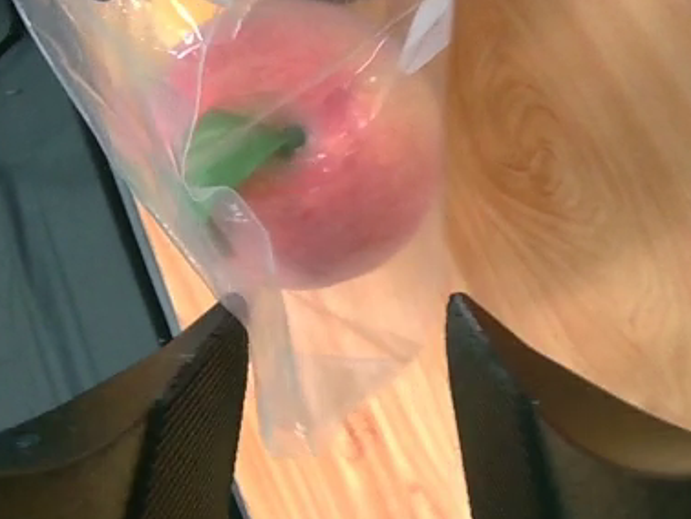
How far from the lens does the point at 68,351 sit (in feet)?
1.090

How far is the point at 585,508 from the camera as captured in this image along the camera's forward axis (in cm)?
6.2

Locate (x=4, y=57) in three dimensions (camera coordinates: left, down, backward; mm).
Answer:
(175, -103, -357)

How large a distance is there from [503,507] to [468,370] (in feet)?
0.102

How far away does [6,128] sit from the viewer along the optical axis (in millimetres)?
355

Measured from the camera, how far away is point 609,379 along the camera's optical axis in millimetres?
223

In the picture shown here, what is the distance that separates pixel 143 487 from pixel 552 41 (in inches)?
7.92

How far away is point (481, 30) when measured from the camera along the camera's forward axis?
0.241 meters

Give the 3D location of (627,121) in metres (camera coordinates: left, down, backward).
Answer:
(-0.089, -0.043, -0.219)

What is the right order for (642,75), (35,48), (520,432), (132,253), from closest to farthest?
1. (520,432)
2. (642,75)
3. (132,253)
4. (35,48)

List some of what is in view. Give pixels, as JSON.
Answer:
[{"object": "pink-red fruit", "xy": [326, 159]}]

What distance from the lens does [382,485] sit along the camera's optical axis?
0.260 m

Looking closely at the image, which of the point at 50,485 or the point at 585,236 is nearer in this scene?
the point at 50,485

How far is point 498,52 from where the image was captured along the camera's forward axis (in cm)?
23.9

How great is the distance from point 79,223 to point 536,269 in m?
0.211

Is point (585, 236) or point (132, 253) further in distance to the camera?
point (132, 253)

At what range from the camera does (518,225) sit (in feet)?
0.774
